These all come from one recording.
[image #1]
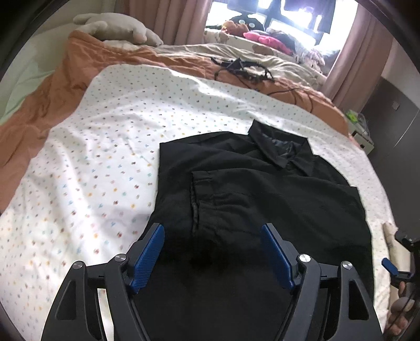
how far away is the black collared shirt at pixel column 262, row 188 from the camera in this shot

26 cm

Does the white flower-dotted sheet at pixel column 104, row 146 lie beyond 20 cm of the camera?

yep

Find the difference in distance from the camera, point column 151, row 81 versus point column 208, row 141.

8 cm

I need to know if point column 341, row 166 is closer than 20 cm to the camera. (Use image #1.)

nope

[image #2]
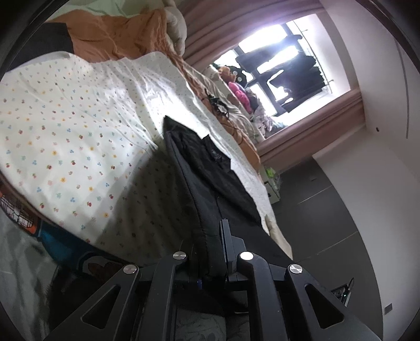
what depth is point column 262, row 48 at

144 cm

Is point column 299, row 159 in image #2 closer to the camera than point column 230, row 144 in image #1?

nope

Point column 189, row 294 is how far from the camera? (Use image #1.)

16 cm

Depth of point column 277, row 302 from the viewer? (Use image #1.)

16 cm

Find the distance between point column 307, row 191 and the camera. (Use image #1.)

29 cm

